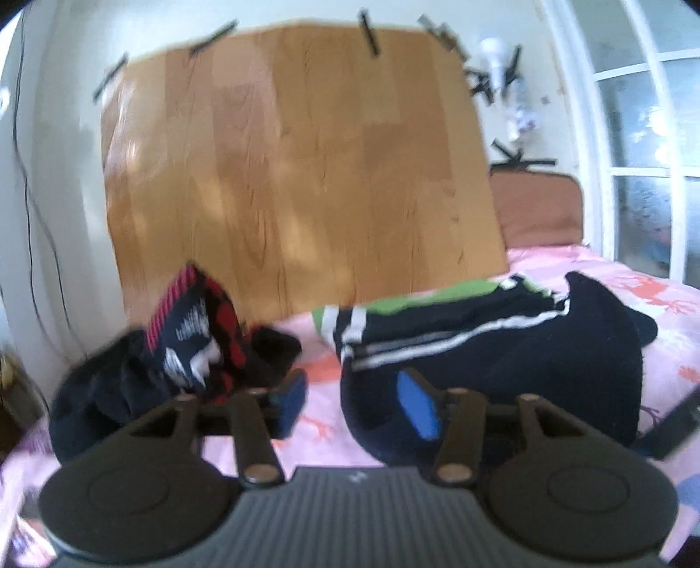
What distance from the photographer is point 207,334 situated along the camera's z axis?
27.3 centimetres

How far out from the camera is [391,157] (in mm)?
565

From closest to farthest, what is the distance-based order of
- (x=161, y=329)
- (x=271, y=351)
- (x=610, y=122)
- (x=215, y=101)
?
(x=161, y=329), (x=271, y=351), (x=215, y=101), (x=610, y=122)

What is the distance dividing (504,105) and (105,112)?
81.9 centimetres

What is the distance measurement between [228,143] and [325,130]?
172 mm

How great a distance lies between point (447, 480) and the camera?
5.5 cm

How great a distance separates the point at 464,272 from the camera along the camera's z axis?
62.7 cm

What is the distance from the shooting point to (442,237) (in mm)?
612

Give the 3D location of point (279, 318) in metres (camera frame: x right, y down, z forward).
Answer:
(-0.138, 0.044, 0.590)

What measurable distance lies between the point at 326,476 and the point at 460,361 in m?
0.285

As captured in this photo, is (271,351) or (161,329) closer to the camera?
(161,329)

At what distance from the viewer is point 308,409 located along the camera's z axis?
0.276 meters

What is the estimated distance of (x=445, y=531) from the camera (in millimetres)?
42

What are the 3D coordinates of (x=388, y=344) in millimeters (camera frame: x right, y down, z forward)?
(40, 59, 381)

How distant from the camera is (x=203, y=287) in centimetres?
28.1

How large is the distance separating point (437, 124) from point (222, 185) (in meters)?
0.423

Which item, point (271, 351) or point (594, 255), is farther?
point (594, 255)

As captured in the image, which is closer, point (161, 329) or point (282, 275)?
point (161, 329)

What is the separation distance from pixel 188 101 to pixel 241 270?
33.6 cm

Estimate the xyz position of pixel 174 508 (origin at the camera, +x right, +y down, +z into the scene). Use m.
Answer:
(-0.032, 0.038, 0.042)

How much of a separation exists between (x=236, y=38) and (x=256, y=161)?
0.266m

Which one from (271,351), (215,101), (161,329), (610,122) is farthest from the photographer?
(610,122)

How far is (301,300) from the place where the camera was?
1.938 ft
